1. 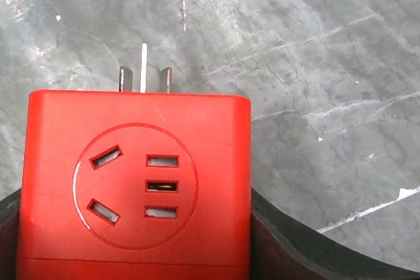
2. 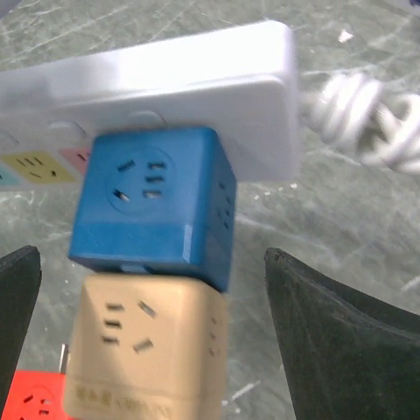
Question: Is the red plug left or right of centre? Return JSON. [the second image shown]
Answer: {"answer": "left"}

